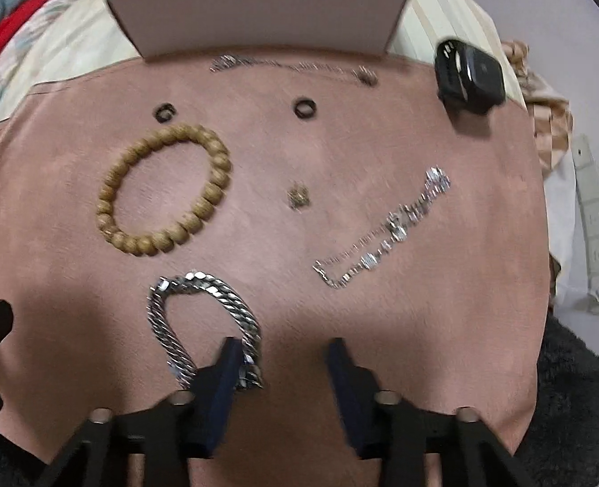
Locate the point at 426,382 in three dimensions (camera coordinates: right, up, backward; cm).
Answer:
(7.1, -7.3, -12.5)

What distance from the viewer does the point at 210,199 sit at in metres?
0.136

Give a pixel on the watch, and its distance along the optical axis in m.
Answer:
(469, 75), 0.116 m

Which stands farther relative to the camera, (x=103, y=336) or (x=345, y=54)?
(x=345, y=54)

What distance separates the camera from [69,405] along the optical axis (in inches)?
4.29

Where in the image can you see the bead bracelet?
(164, 188)

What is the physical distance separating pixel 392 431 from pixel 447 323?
0.093 metres

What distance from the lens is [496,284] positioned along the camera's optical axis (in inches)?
5.42

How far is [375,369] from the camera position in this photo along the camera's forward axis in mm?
126

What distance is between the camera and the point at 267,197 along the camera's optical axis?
5.48 inches

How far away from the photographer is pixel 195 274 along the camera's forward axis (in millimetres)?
129

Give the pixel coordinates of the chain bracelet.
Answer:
(205, 315)

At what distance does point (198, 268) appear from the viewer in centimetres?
13.1

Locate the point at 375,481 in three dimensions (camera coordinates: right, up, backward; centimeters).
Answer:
(4.8, -13.7, -11.2)

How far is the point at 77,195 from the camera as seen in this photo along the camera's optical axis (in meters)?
0.135

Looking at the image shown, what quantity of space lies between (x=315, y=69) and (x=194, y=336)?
17.8 cm

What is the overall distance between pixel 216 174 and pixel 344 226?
7.2cm

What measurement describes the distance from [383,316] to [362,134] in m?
0.101

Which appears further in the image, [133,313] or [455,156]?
[455,156]
